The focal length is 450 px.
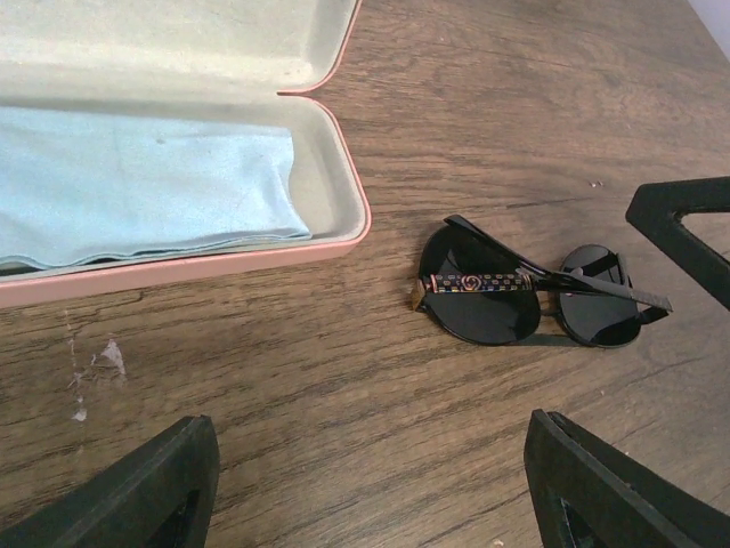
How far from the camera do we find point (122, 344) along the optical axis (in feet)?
0.442

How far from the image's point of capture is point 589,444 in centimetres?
7.5

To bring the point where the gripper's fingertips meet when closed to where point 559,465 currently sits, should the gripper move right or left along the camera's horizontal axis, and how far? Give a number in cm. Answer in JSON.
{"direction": "right", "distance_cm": 3.3}

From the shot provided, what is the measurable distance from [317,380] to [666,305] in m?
0.176

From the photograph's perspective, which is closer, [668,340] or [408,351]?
[408,351]

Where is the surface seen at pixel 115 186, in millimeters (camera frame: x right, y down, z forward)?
(-81, -29, 142)

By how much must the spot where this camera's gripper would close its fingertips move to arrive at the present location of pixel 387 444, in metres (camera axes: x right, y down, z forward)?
(0.006, 0.024, 0.062)

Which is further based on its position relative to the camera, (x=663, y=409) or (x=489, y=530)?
(x=663, y=409)

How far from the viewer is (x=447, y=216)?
213mm

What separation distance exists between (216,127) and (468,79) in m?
0.166

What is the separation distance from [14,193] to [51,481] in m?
0.083

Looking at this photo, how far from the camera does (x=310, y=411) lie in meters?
0.150

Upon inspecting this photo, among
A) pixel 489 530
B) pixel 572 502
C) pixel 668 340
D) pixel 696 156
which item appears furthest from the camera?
pixel 696 156

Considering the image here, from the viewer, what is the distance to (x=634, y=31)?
0.405 meters

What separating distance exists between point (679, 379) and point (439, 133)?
184 mm

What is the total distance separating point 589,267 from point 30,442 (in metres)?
0.242

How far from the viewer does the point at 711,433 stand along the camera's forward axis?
0.231 m

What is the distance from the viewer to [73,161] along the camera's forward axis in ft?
0.450

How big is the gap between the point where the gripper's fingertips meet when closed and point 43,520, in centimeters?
5.8

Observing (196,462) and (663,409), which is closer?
(196,462)

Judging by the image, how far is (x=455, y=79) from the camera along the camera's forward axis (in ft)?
0.853

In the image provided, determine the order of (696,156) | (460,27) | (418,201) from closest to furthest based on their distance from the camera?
(418,201) < (460,27) < (696,156)

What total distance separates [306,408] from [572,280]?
0.393ft

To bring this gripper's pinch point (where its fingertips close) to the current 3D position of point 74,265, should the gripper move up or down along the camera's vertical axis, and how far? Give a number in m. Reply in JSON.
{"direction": "up", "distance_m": 0.038}

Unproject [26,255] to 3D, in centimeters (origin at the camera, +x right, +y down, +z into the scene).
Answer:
(-9.9, -0.7, 12.8)

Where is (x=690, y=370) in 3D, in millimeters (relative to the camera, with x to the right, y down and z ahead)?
(177, 51, 244)

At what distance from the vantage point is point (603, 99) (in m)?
0.327
